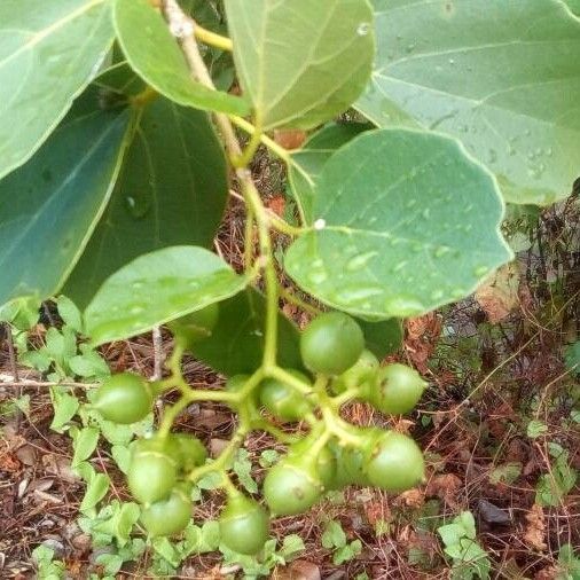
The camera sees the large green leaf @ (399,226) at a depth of 30.8 cm.
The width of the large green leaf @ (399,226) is 4.7 cm.
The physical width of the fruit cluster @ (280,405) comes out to 6.5 cm.
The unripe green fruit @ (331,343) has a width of 1.4 cm.
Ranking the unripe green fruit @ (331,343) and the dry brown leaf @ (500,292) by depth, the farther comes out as the dry brown leaf.
